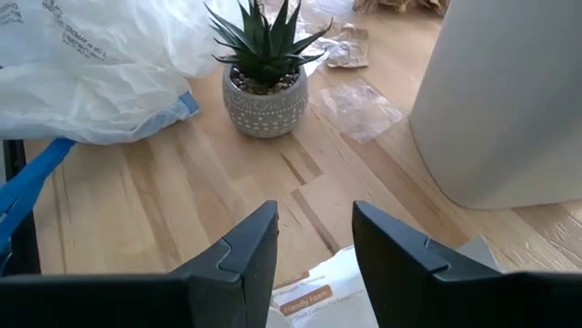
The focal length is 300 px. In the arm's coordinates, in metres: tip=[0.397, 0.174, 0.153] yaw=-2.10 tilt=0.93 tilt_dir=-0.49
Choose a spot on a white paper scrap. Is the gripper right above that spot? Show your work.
White paper scrap: at (305, 296)
Where the gripper would land: (315, 291)
Gap right in the picture ≈ -0.009 m
Gap up in the picture ≈ -0.004 m
Picture right, in the arm's axes = (cos(yaw), sin(yaw)) = (cos(-2.10), sin(-2.10)) = (-0.505, -0.863)
Picture up, in the arm's axes = (-sin(yaw), cos(yaw)) = (0.863, -0.505)
Move = gap right × picture right + gap up × picture up = -0.009 × (-0.505, -0.863) + (-0.004) × (0.863, -0.505) = (0.001, 0.010) m
New position = tip + move = (0.397, 0.174) + (0.001, 0.010) = (0.398, 0.184) m
Length of the move = √(0.001² + 0.010²) = 0.010 m
Lined up (within 0.02 m)? 0.010 < 0.02, so yes
